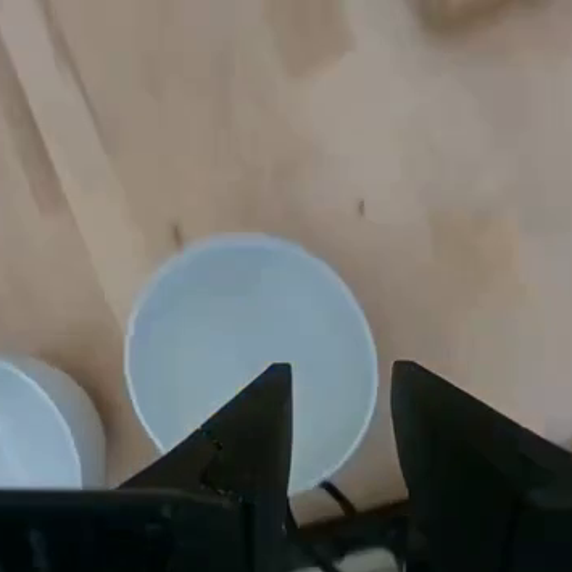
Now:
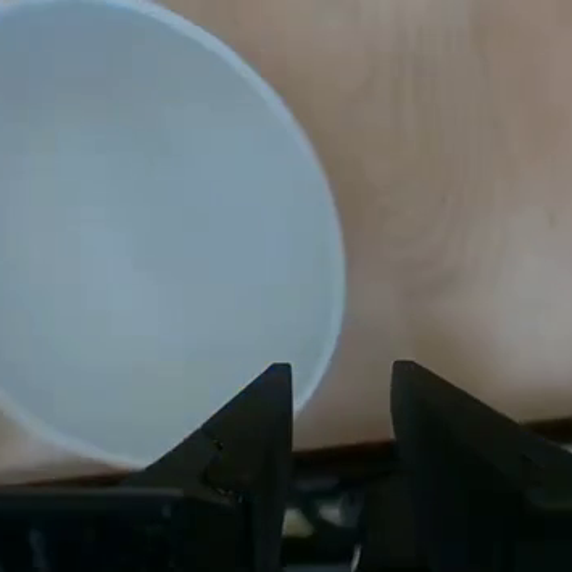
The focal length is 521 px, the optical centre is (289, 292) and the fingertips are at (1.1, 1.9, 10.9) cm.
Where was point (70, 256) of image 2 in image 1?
[211, 378]
